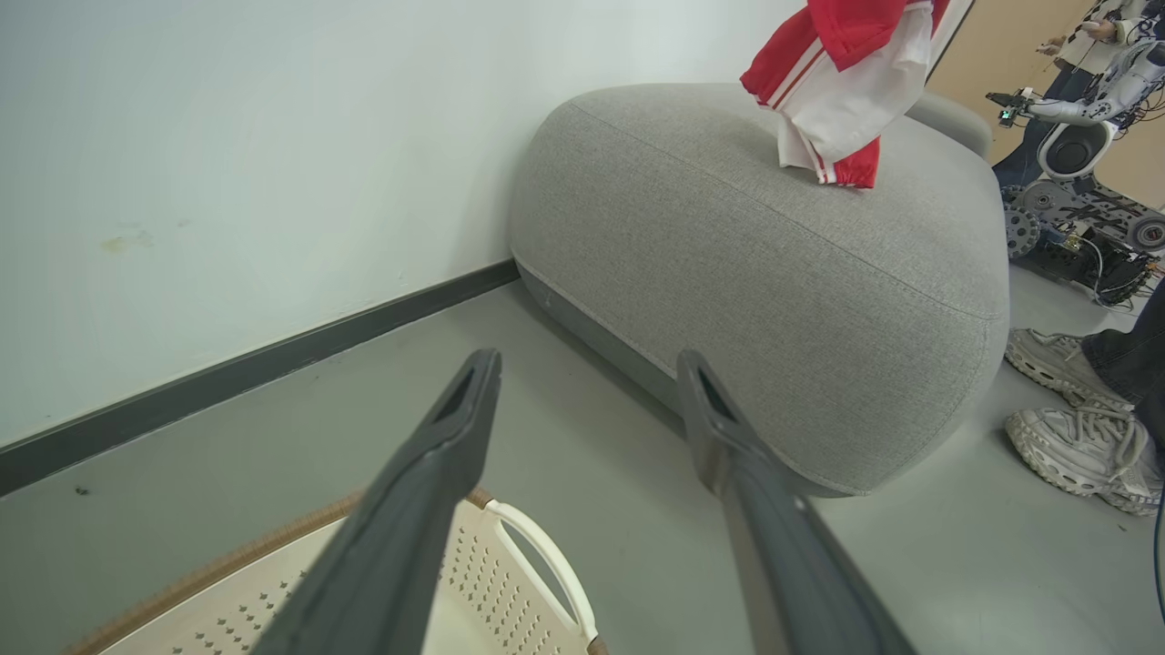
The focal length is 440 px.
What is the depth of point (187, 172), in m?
0.328
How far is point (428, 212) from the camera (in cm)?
52.9
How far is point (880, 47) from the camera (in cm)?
31.8
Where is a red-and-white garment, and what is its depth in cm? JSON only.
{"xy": [838, 92], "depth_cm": 36.0}
